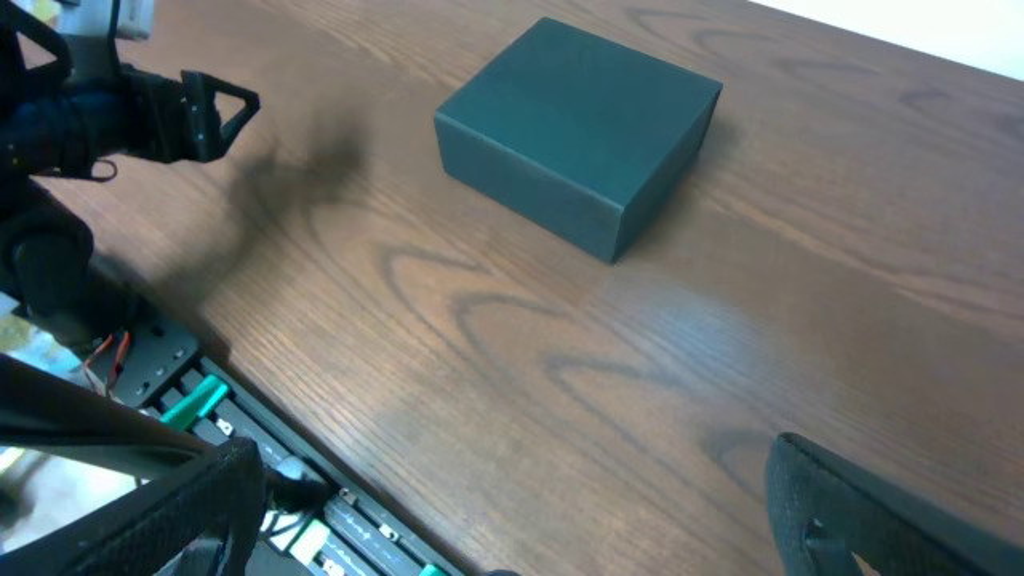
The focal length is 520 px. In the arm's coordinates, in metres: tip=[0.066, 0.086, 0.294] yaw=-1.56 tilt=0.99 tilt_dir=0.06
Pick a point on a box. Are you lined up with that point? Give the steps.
Box: at (570, 127)
Where the gripper would land, going straight down: (540, 572)
Offset right in the image ≈ 0.035 m
Offset up in the image ≈ 0.336 m
Image right, in the arm's axes = (cos(yaw), sin(yaw)) = (cos(-1.56), sin(-1.56)) = (0.011, -1.000)
Image up, in the arm's axes = (-sin(yaw), cos(yaw)) = (1.000, 0.011)
Move = offset right · image right + offset up · image up = 0.035 · (0.011, -1.000) + 0.336 · (1.000, 0.011) = (0.336, -0.031) m
Target = tip + move = (0.066, 0.086) + (0.336, -0.031) = (0.402, 0.055) m
Distance to move = √(0.336² + (-0.031)²) = 0.337 m
Lined up (within 0.02 m)? 0.337 ≥ 0.02, so no
